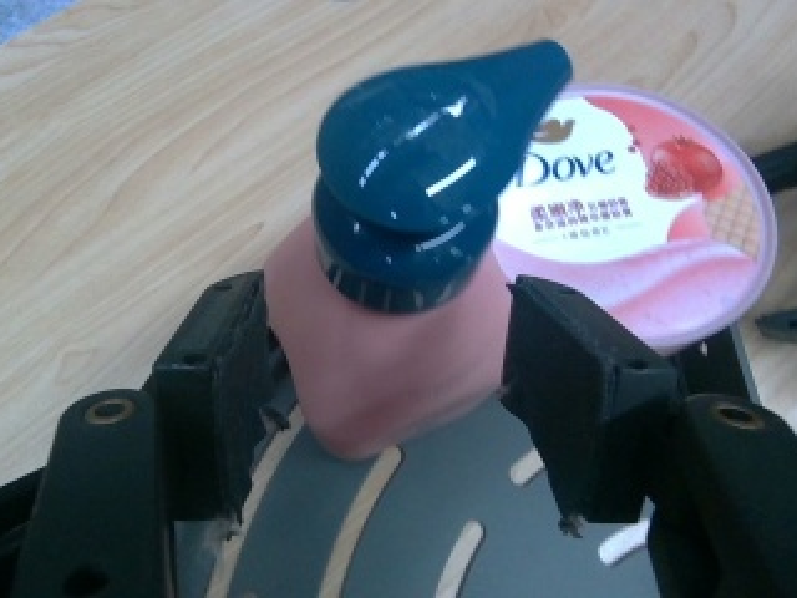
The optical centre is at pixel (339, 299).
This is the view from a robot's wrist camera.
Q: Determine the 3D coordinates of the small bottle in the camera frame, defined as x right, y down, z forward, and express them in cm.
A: [1.0, 0.0, 11.2]
